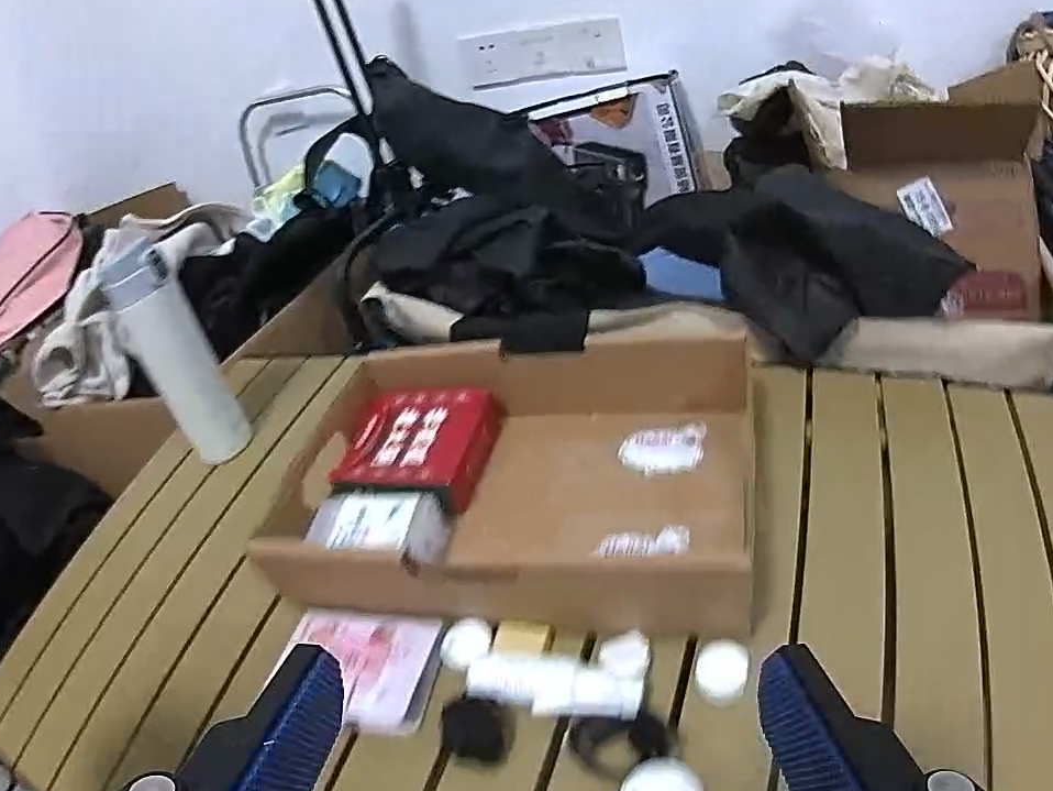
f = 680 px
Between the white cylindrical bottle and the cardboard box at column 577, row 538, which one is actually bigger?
The cardboard box
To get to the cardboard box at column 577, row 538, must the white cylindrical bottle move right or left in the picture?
Right
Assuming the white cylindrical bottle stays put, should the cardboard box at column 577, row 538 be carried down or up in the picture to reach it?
Up
